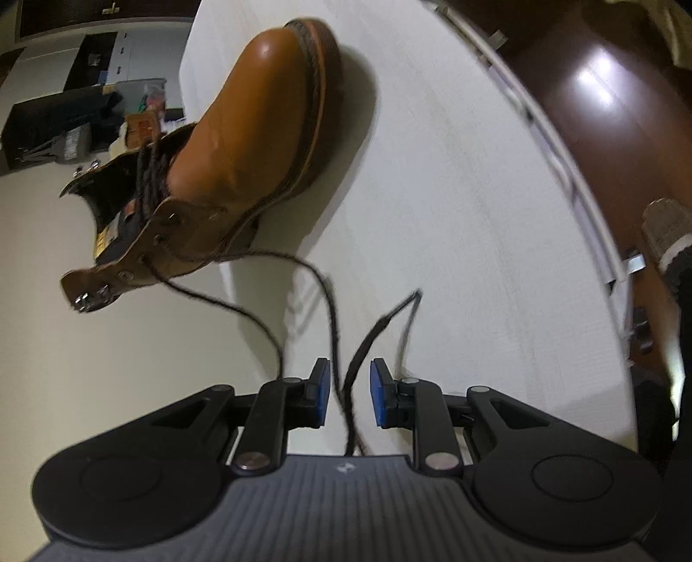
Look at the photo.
For this image, is the spot at (x=162, y=300) less than 300 cm away from the camera?

Yes.

I'd like the distance from the camera to the spot at (x=120, y=235). Report lengths in cm. Leave out the unit.

19.3

How far off is the spot at (x=200, y=352) from whoever took this picture (cm)? Leave out the unit.

152.5

When you look at this photo, can you tell me which of the two, the spot at (x=83, y=264) or the spot at (x=268, y=420), is positioned farther away from the camera that took it?

spot at (x=83, y=264)

What's the camera's distance to the spot at (x=153, y=259) (cm)? Leave out the unit.

18.6

distance camera the spot at (x=198, y=143)
Report lengths in cm. Leave out the unit.

15.7

